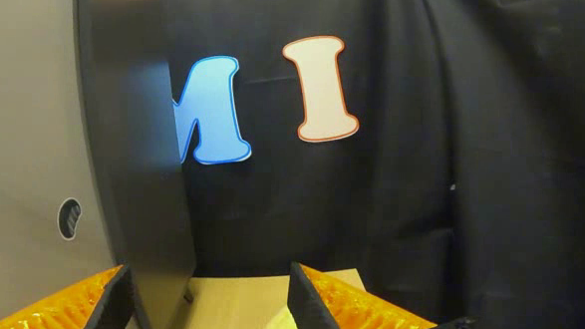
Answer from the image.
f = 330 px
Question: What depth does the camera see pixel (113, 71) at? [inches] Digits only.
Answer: 12.6

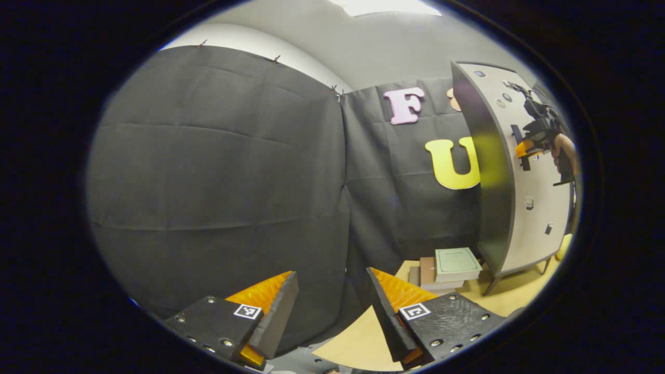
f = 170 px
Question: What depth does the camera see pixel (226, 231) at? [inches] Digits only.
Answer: 18.9

